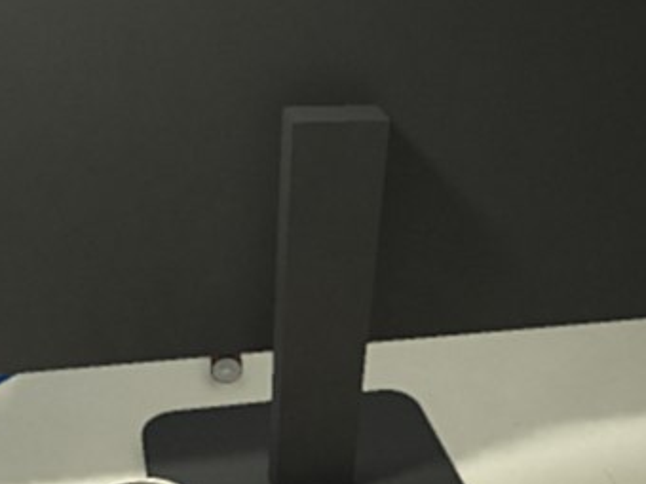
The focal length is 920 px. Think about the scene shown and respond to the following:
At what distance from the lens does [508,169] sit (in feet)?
1.896

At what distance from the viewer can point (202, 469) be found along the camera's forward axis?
2.116 ft

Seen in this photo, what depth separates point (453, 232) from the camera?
0.589 meters

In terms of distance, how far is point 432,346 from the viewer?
2.712ft

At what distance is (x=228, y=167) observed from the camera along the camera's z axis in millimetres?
532

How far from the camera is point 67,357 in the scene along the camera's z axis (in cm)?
56.1

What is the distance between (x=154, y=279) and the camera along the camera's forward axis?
552mm
